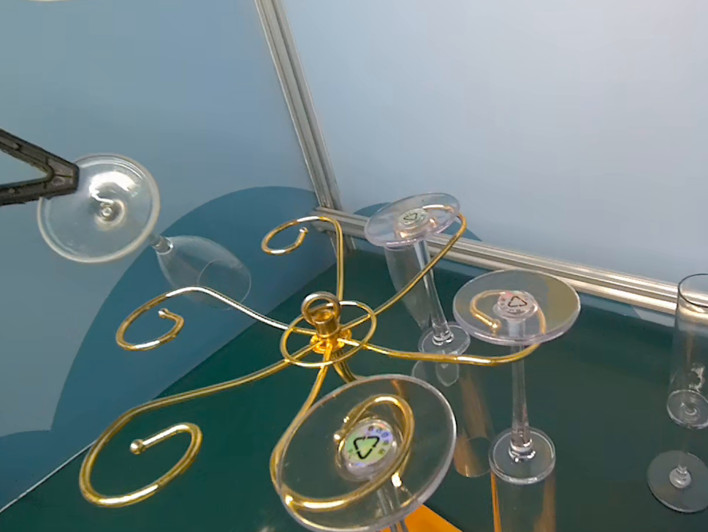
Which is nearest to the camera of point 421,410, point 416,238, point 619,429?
point 421,410

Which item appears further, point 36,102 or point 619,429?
point 36,102

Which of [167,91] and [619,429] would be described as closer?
[619,429]

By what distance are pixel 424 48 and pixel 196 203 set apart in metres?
0.458

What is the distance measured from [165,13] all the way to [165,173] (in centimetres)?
22.3

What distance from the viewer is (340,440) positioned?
21.2 cm

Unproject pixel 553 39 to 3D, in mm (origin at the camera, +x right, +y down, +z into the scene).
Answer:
(256, -273, 592)

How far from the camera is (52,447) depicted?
0.871 meters

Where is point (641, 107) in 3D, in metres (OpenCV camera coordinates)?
(0.356, -0.188, 0.545)

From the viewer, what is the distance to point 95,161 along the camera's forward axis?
382 millimetres

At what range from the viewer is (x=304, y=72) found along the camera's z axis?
0.979 meters

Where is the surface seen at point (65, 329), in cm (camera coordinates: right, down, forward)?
(-39.1, 8.7, 85.2)

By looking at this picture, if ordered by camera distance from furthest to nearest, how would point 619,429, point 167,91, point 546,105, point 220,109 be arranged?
point 220,109 → point 167,91 → point 546,105 → point 619,429

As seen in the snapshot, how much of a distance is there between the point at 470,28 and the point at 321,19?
30.1cm

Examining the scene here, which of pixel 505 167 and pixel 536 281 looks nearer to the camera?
pixel 536 281

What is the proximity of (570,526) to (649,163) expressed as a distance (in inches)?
16.76

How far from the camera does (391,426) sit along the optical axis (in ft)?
0.688

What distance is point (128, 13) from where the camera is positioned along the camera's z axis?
82.6 centimetres

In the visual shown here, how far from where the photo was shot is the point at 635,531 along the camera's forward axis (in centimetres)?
43.5

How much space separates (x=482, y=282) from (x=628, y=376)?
438 millimetres

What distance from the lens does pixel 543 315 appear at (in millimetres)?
248

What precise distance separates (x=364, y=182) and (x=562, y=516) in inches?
27.16

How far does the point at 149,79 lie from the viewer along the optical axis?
33.82 inches
